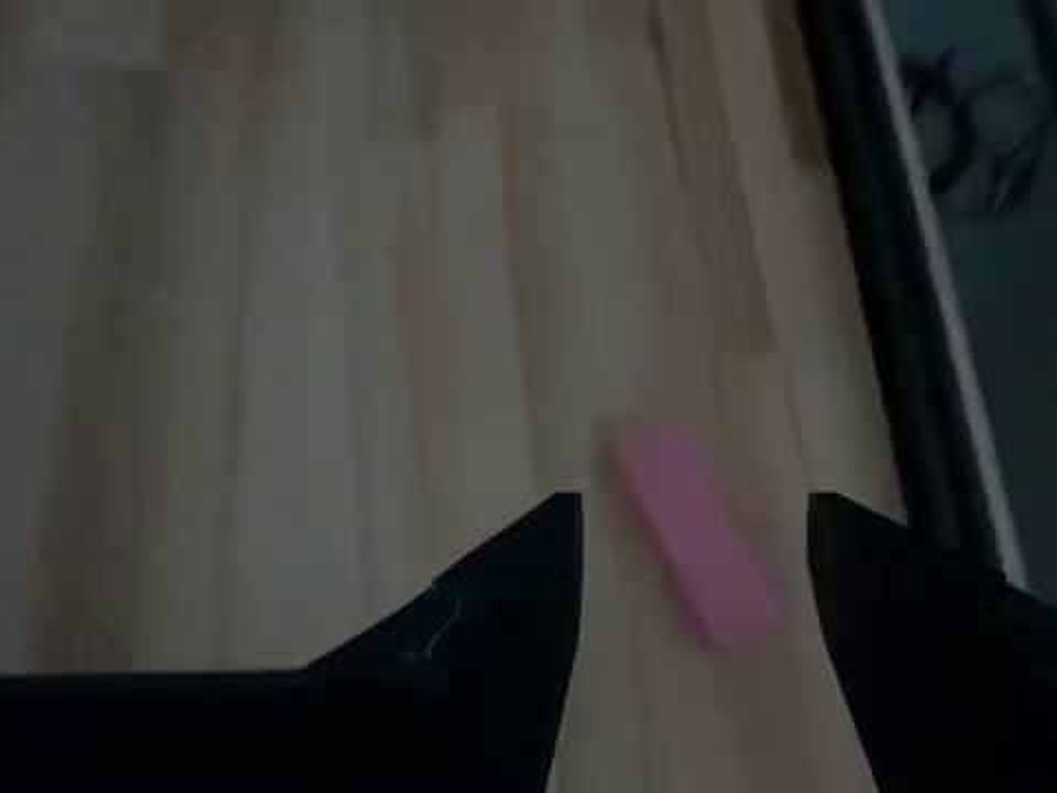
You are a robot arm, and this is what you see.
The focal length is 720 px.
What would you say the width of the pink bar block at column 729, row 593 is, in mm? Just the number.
24
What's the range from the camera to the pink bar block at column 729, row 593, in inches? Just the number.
9.3
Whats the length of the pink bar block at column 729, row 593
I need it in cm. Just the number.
7.9
